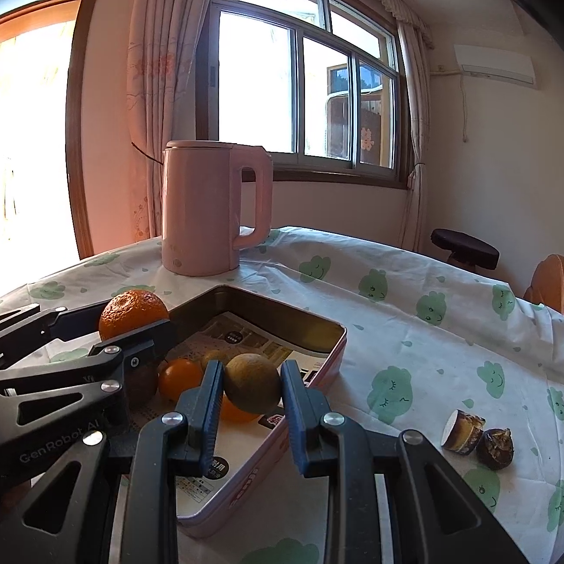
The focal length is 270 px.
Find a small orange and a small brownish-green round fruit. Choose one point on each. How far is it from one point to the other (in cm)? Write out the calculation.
Small orange: pixel (182, 375), depth ≈ 19.3 cm
Small brownish-green round fruit: pixel (252, 378), depth ≈ 11.0 cm
Gap across the image ≈ 5.8 cm
Depth gap = 19.3 - 11.0 = 8.3 cm
Distance = √(gap across the image² + depth gap²) = √(5.8² + 8.3²) = 10.1 cm
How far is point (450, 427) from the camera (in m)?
0.141
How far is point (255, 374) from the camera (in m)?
0.111
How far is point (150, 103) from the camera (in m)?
0.719
